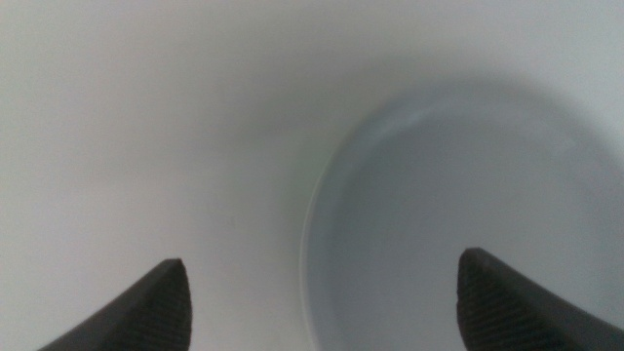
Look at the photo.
[request] How far is pixel (x=546, y=64) from pixel (x=464, y=151), in cm? Leave out the unit.
[reply] 8.8
[request] depth from camera for pixel (x=126, y=59)
Measure in cm. Leave out the unit.
[reply] 22.3
[request] Tell me how far into the scene pixel (x=604, y=58) sits, measured from the camera. Measure in cm. Leave out the unit.
[reply] 29.1
[request] Estimate the real-world distance between pixel (x=144, y=242) and pixel (x=50, y=189). Measure in cm. Leave out the unit.
[reply] 4.8
[request] how far away is pixel (x=391, y=185) from pixel (x=604, y=58)
Measure in cm. Leave out the unit.
[reply] 18.1
